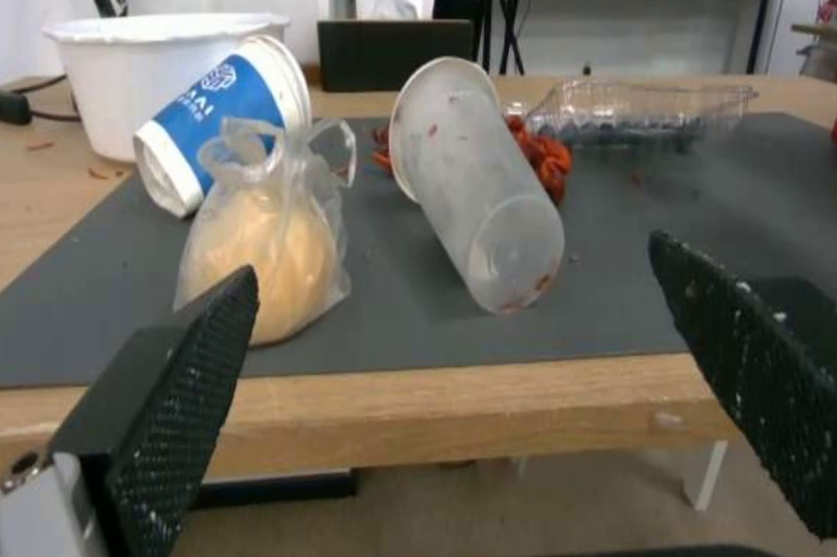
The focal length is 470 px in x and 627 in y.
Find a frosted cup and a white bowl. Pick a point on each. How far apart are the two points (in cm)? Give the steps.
Frosted cup: pixel (479, 182), depth ≈ 25.4 cm
White bowl: pixel (139, 73), depth ≈ 39.7 cm
Difference in the image plane ≈ 27.6 cm
Depth difference = 39.7 - 25.4 = 14.3 cm
Total distance = √(difference in the image plane² + depth difference²) = √(27.6² + 14.3²) = 31.1 cm
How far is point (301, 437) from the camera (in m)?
0.201
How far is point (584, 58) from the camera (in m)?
2.825
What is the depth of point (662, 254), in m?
0.115
